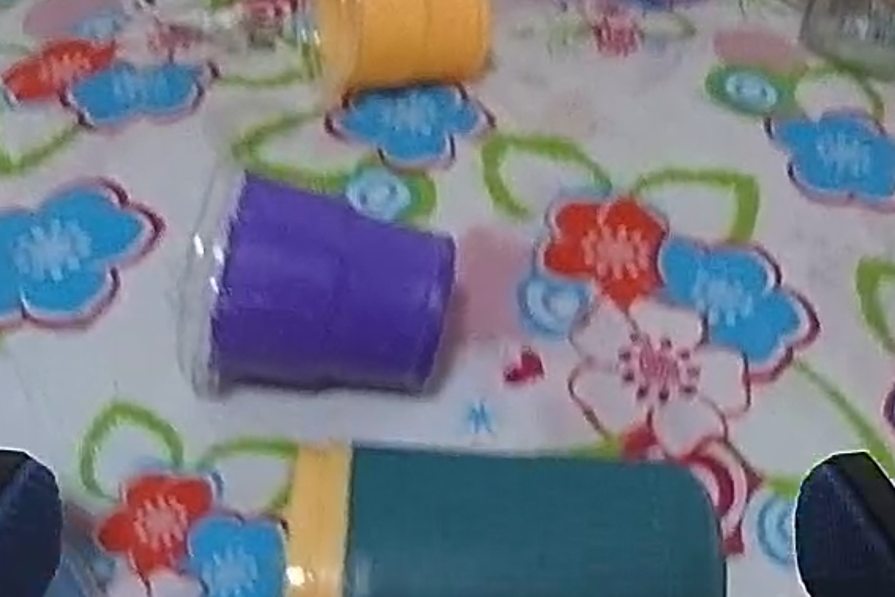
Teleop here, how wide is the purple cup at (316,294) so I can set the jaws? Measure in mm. 74
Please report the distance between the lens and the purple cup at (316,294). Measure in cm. 29.1
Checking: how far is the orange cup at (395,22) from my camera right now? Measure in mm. 441
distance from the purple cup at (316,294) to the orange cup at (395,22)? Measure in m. 0.186
